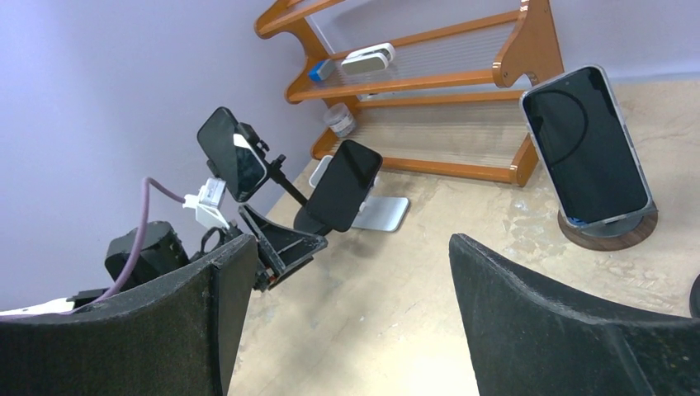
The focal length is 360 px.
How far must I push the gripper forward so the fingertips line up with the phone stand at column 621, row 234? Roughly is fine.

13 cm

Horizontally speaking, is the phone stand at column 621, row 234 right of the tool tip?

yep

